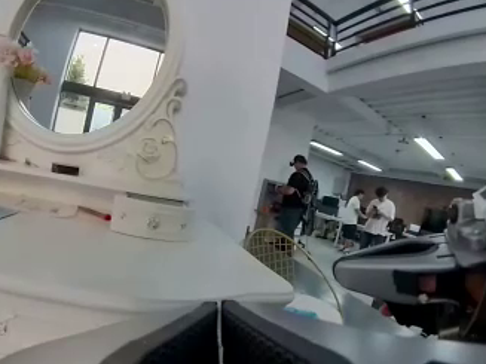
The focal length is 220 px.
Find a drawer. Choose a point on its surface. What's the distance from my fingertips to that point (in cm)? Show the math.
Where the fingertips would meet: pixel (234, 302), depth ≈ 11.0 cm
Drawer: pixel (150, 216), depth ≈ 44.2 cm
Ahead = object depth - fingertip depth = 44.2 - 11.0 = 33.2 cm
Right of the fingertips ≈ -14.7 cm
Down from the fingertips ≈ -2.0 cm
Distance = √(ahead² + right² + down²) = √(33.2² + (-14.7)² + (-2.0)²) = 36.4 cm
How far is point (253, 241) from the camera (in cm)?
86.5
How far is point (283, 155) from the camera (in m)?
3.997
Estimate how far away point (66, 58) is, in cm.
52.1
